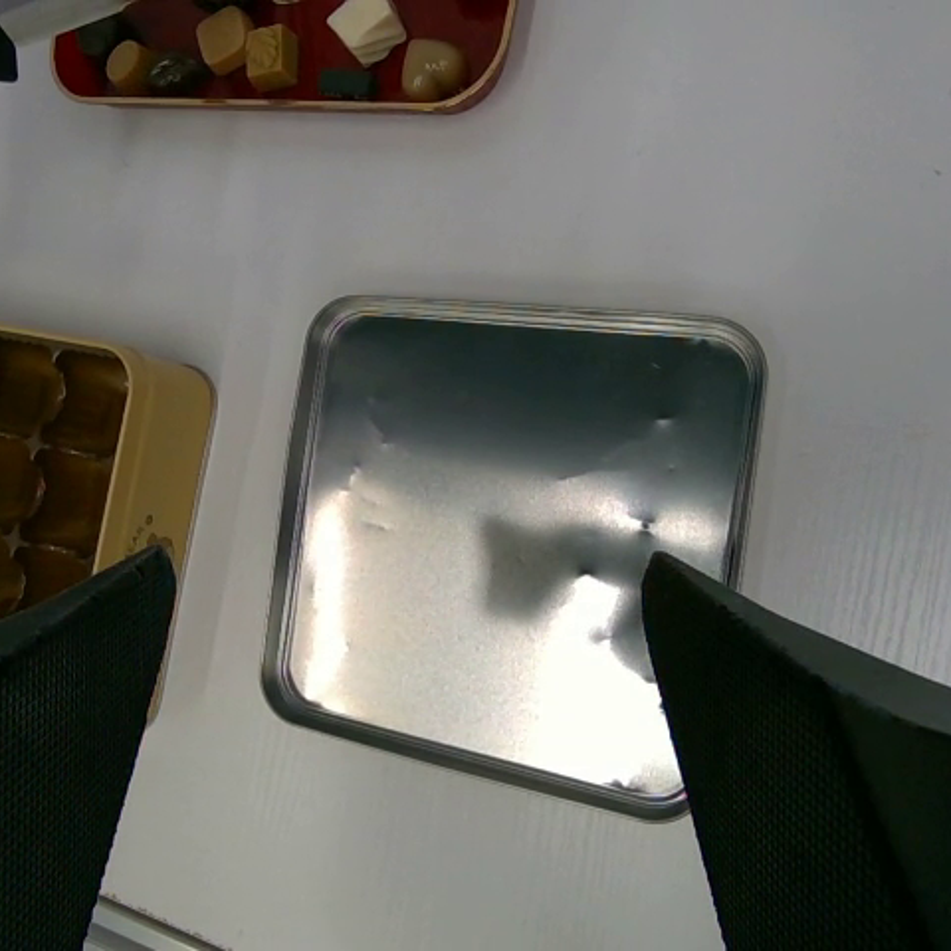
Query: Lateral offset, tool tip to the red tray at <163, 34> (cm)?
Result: Left 12.6 cm
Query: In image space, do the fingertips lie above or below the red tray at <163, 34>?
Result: Below
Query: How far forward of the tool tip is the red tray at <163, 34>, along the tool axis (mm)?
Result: 332 mm
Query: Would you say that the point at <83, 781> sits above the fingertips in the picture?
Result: No
